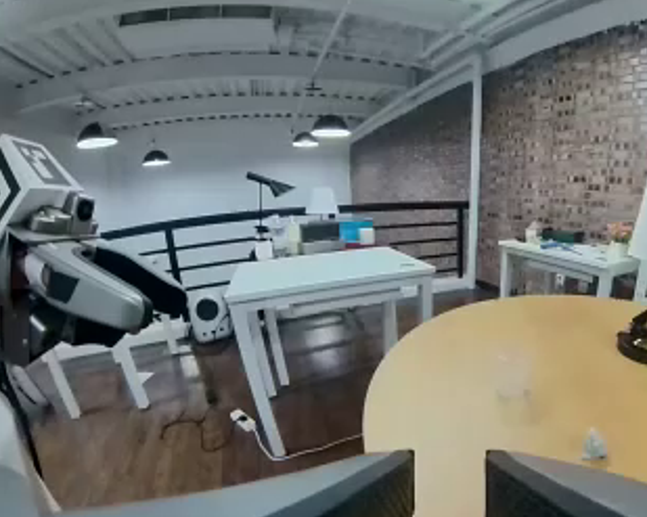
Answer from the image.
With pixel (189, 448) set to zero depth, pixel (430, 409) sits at -1.0 meters.
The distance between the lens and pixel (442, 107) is 3.8 meters.
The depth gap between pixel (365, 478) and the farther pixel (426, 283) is 1.2 meters.
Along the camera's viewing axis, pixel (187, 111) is 5.9 meters out.
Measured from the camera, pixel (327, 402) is 1.7 meters away.
